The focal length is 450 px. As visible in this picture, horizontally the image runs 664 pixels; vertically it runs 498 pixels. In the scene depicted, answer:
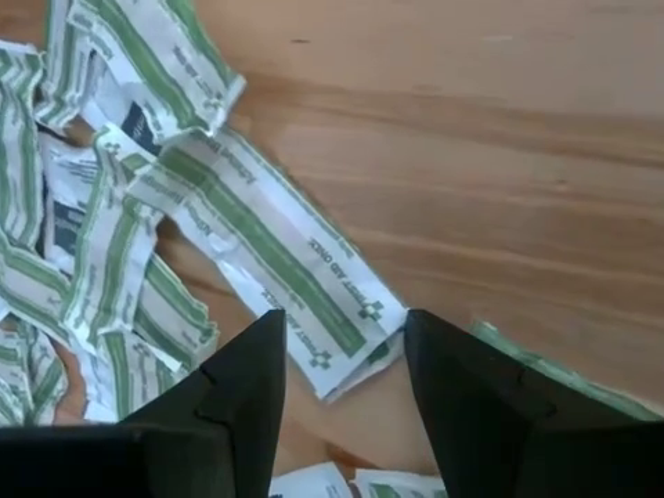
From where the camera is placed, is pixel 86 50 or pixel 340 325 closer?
pixel 340 325

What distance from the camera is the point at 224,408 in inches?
2.36

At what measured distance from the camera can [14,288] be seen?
0.194 metres

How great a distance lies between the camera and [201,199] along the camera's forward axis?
131 millimetres

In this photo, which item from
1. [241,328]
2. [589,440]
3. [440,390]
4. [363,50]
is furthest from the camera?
[241,328]

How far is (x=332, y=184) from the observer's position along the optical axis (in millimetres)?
114

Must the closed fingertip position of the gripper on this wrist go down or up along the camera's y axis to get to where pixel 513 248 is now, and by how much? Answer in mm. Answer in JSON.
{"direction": "up", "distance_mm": 19}

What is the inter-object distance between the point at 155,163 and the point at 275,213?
4.9cm

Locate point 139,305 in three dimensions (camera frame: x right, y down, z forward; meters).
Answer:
(-0.068, 0.020, 0.154)

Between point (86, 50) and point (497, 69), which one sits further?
point (86, 50)

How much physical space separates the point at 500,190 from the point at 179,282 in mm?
101

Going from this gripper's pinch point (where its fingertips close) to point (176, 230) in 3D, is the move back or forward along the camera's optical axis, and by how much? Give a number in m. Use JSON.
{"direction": "forward", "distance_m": 0.031}

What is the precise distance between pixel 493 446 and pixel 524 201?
0.164 ft

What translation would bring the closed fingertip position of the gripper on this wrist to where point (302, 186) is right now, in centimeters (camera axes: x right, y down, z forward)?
(-1.3, -3.5, 0.9)

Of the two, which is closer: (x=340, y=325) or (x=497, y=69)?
(x=497, y=69)

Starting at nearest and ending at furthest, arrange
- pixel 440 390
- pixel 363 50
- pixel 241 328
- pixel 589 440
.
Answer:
pixel 589 440
pixel 440 390
pixel 363 50
pixel 241 328

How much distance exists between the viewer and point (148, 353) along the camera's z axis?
0.509ft

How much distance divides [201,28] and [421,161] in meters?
0.076

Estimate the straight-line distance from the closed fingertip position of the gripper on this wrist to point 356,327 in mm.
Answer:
3

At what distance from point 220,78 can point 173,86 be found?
0.018m

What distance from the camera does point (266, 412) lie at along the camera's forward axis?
0.261 feet

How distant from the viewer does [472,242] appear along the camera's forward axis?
10.0 cm

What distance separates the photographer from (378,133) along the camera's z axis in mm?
107

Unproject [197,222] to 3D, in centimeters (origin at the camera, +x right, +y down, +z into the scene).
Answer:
(-4.1, -0.8, 13.4)

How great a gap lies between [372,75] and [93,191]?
113mm

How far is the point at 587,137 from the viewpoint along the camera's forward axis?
3.42 inches

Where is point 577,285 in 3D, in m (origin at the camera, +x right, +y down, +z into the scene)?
(0.049, 0.007, 0.091)
